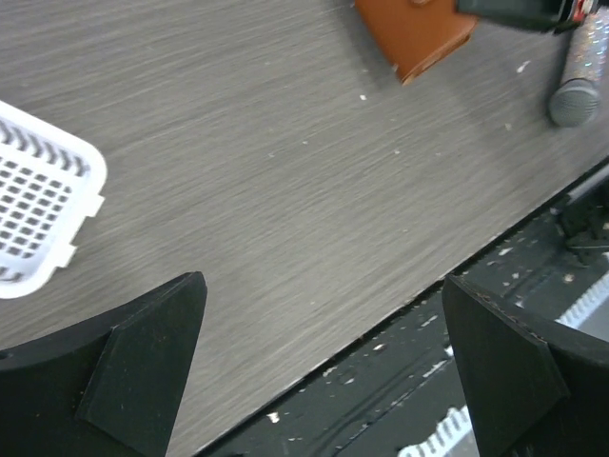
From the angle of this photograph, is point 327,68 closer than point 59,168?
No

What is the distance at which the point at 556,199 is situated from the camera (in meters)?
0.470

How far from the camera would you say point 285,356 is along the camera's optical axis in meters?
0.332

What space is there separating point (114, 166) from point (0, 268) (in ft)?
0.324

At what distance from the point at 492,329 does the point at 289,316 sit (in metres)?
0.249

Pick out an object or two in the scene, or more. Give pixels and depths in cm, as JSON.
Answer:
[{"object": "glittery microphone", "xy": [579, 71], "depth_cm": 45.9}, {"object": "holder", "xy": [414, 33], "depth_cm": 35.4}]

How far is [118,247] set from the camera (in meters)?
0.305

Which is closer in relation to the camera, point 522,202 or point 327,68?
point 327,68

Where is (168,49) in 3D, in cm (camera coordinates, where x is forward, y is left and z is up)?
(34.1, 11.0, 14.5)

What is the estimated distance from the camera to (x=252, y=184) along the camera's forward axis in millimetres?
346

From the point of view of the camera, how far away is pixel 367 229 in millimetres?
374

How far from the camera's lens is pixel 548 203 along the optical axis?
0.465 meters

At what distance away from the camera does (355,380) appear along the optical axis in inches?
13.70

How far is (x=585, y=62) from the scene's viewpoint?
0.463 meters

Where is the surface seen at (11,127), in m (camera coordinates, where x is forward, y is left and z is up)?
(0.271, 0.185, 0.064)

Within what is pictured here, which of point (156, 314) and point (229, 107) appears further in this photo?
point (229, 107)

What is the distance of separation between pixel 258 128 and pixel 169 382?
0.884 ft

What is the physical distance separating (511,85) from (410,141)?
0.560 feet
